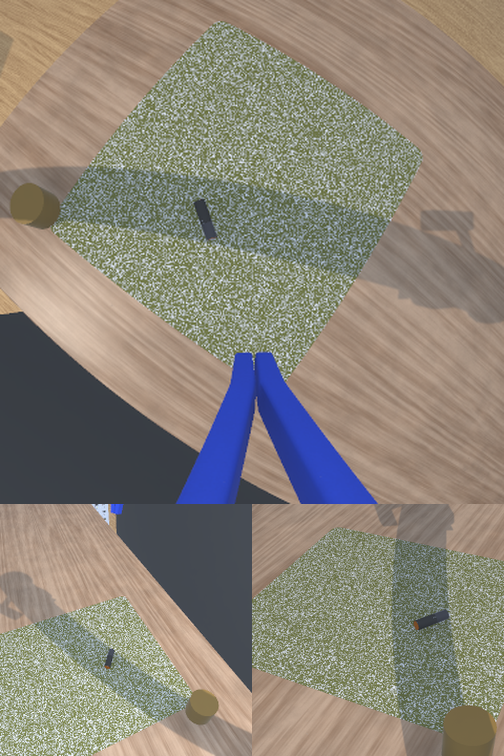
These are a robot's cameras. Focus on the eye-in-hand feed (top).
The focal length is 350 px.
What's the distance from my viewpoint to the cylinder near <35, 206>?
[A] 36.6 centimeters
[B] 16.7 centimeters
A
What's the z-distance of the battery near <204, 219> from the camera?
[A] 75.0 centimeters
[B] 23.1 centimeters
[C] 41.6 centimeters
C
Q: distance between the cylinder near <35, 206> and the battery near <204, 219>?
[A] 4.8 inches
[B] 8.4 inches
B
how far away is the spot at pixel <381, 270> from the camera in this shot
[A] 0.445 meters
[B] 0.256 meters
A
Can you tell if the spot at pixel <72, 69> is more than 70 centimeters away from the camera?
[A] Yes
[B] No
B
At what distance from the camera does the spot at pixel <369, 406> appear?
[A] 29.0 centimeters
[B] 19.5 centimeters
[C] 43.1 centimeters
C
